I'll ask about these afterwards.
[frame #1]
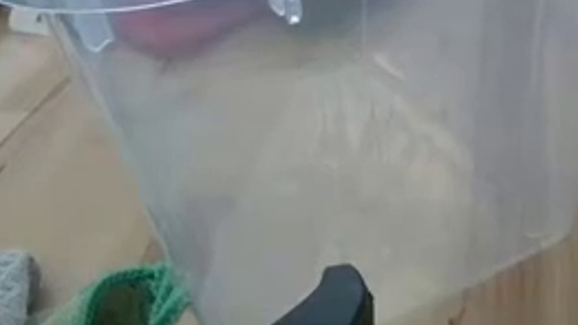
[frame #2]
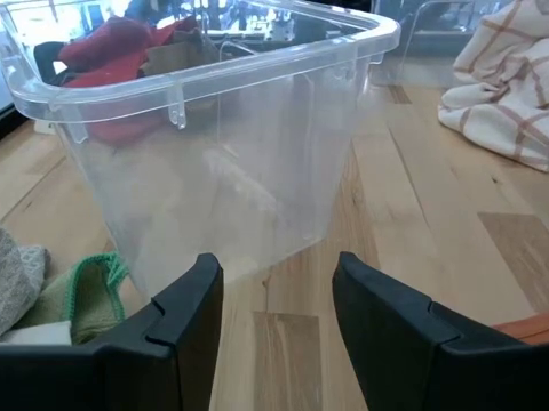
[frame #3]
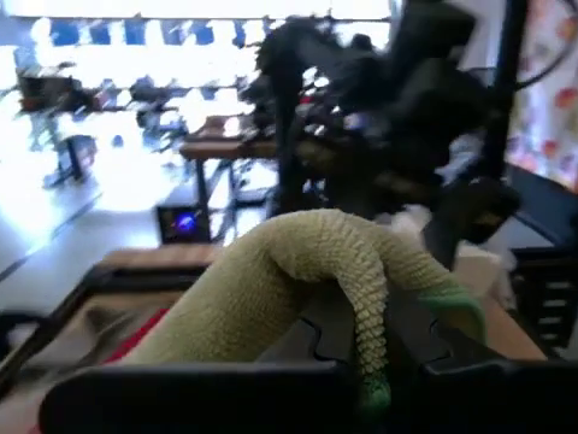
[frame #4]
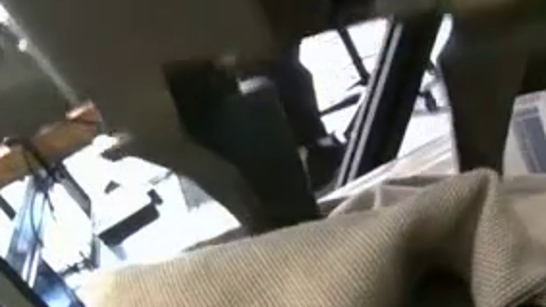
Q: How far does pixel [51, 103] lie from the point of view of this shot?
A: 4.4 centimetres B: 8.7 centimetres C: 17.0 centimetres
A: C: 17.0 centimetres
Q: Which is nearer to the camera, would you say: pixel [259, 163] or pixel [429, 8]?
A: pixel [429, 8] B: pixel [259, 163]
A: A: pixel [429, 8]
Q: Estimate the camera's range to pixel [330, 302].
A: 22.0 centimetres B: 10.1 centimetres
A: B: 10.1 centimetres
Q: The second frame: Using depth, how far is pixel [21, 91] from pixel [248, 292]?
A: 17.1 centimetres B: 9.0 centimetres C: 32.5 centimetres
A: A: 17.1 centimetres
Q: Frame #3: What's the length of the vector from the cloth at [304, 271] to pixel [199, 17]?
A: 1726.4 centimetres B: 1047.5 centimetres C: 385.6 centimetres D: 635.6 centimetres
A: C: 385.6 centimetres
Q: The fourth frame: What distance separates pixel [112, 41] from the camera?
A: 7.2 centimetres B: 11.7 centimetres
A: B: 11.7 centimetres
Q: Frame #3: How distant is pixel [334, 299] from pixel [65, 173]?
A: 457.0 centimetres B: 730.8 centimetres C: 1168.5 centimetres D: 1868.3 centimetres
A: A: 457.0 centimetres
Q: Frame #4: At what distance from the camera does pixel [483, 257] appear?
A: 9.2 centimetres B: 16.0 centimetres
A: A: 9.2 centimetres
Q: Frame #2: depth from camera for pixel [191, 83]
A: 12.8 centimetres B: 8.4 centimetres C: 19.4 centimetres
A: A: 12.8 centimetres
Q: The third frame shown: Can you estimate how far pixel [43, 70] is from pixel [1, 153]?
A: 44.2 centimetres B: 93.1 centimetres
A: B: 93.1 centimetres
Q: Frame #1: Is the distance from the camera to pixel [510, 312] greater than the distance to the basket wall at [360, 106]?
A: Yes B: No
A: A: Yes
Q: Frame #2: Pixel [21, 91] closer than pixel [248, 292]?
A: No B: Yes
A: B: Yes
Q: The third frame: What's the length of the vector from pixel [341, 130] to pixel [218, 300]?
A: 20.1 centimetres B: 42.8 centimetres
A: A: 20.1 centimetres
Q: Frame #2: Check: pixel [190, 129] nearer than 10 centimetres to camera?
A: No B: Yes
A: A: No
